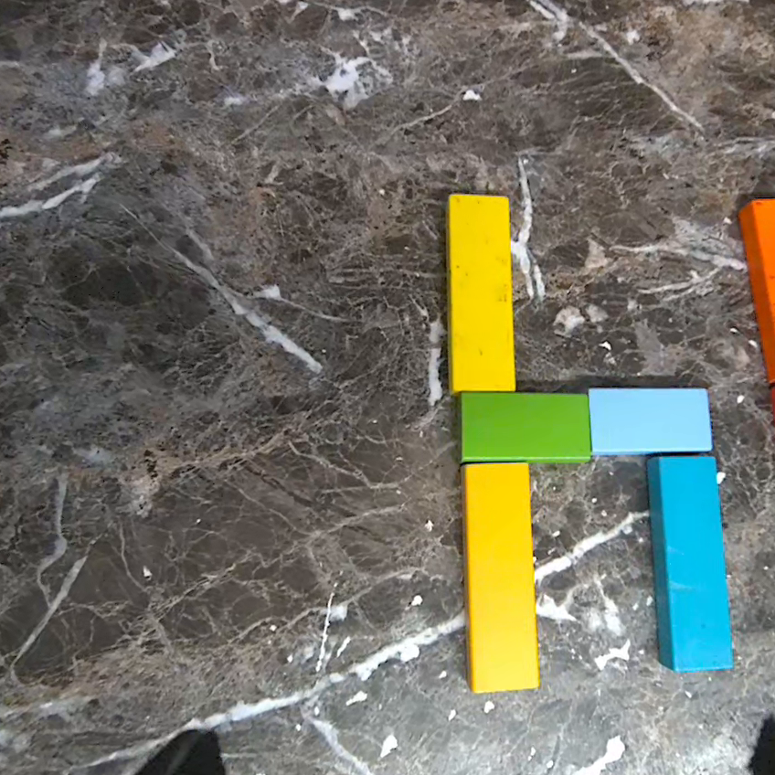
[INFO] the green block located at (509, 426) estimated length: 2 inches.
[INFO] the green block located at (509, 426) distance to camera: 11 inches.
